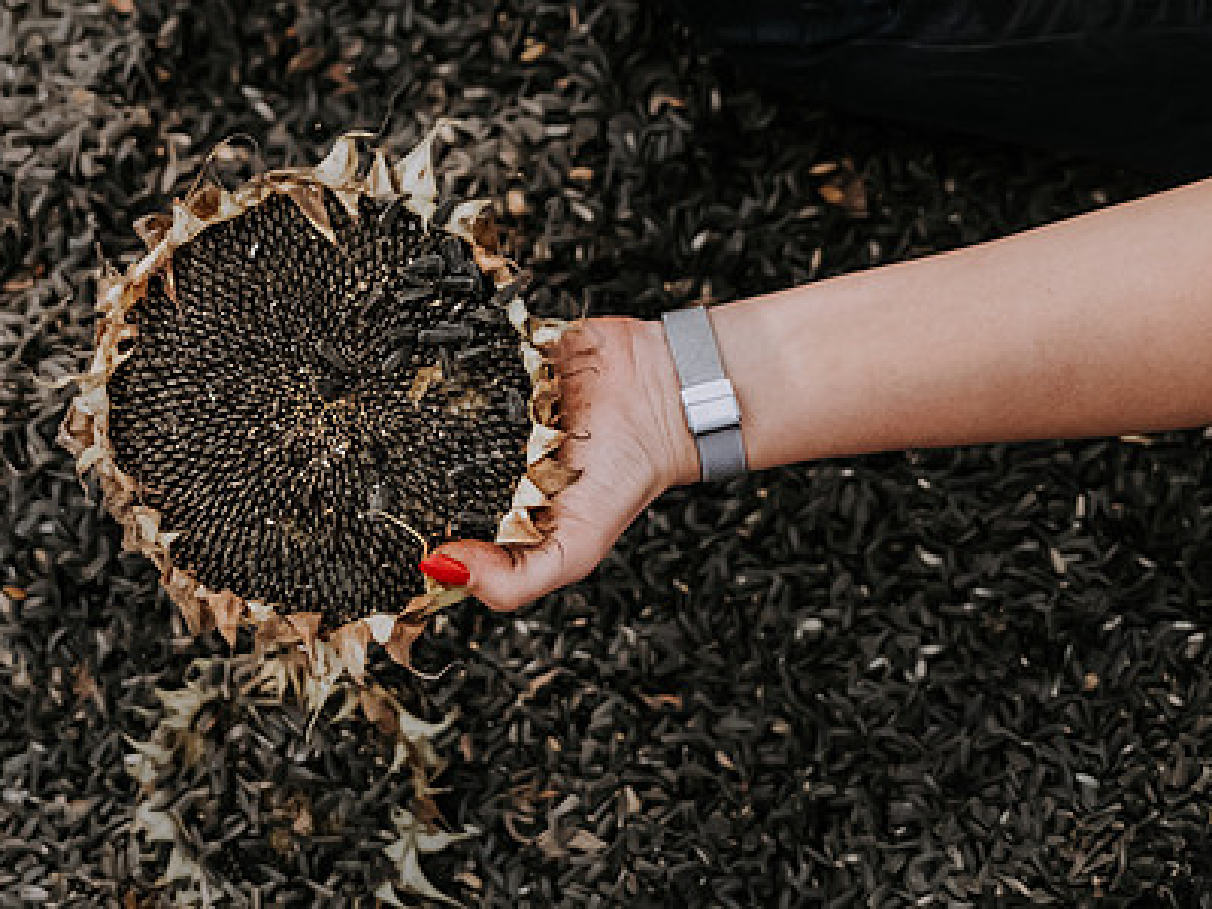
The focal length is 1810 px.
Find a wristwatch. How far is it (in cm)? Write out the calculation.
Position in the image: (707, 392)
Edge pixels: (683, 310), (728, 477)
Apparent size = √((728 - 683)² + (477 - 310)²) = 173 px
True size ≈ 5.8 cm
Distance = focal length · true size / apparent size = 1810 · 5.8 / 173 = 60.7 cm
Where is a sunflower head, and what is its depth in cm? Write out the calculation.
Position in the image: (316, 404)
Edge pixels: (262, 640), (383, 156)
Apparent size = √((383 - 262)² + (640 - 156)²) = 499 px
True size ≈ 15.3 cm
Distance = focal length · true size / apparent size = 1810 · 15.3 / 499 = 55.5 cm
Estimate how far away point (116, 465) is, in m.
0.562
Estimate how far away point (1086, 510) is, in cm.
71.2
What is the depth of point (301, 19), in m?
0.721
